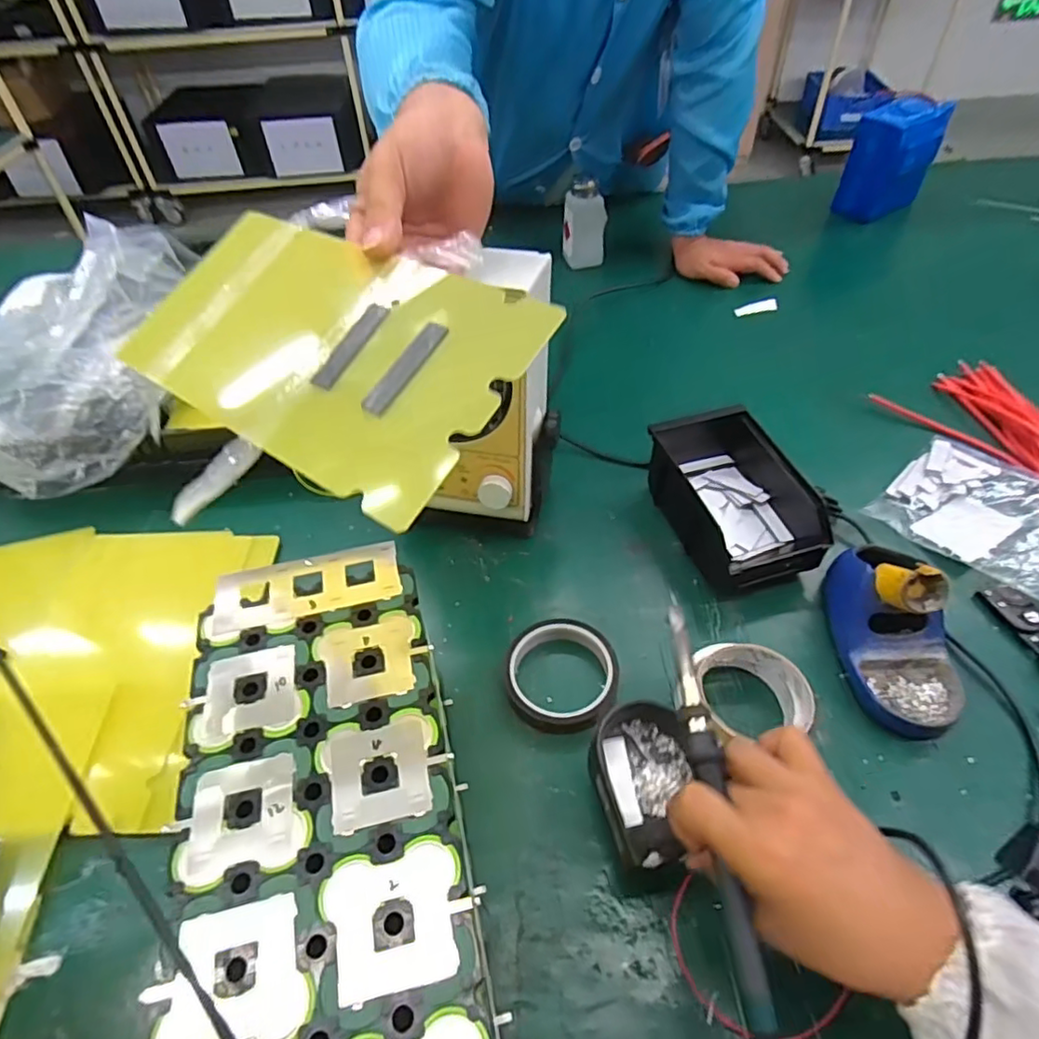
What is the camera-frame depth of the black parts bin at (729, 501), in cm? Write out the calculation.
Edges: (683, 418), (789, 579)
Real size across the line of sight ≈ 18.7 cm
Size in pixels = √((789 − 683)² + (579 − 418)²) = 193 px
Focal length ≈ 620 px
Depth = focal length × real size / size in pixels = 620 × 18.7 / 193 = 60.1 cm
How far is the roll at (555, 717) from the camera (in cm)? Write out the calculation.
Edges: (562, 618), (562, 732)
Real size across the line of sight ≈ 9.3 cm
Size in pixels = 732 − 618 = 114 px
Depth = focal length × real size / size in pixels = 620 × 9.3 / 114 = 50.6 cm
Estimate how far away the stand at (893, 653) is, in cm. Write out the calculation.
Edges: (878, 546), (906, 738)
Real size across the line of sight ≈ 15.5 cm
Size in pixels = √((906 − 878)² + (738 − 546)²) = 194 px
Depth = focal length × real size / size in pixels = 620 × 15.5 / 194 = 49.5 cm
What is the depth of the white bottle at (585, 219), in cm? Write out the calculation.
Edges: (586, 179), (583, 269)
Real size across the line of sight ≈ 13.6 cm
Size in pixels = √((586 − 583)² + (269 − 179)²) = 90 px
Depth = focal length × real size / size in pixels = 620 × 13.6 / 90 = 93.7 cm
